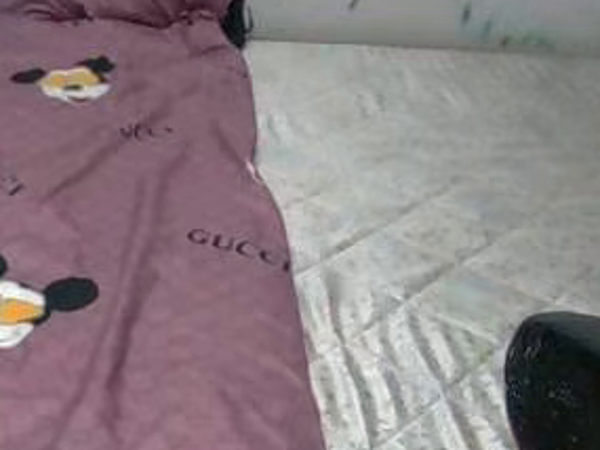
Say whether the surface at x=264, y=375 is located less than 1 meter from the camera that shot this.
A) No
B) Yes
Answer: B
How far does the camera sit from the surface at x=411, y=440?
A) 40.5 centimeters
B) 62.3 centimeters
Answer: B
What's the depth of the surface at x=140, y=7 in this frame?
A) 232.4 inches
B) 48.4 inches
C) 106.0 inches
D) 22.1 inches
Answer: B
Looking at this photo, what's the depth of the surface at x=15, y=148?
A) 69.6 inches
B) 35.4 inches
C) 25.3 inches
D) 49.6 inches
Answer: B
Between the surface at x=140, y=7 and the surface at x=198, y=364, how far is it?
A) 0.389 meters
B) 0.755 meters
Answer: B
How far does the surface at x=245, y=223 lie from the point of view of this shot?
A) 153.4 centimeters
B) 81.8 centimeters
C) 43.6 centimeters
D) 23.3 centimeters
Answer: B
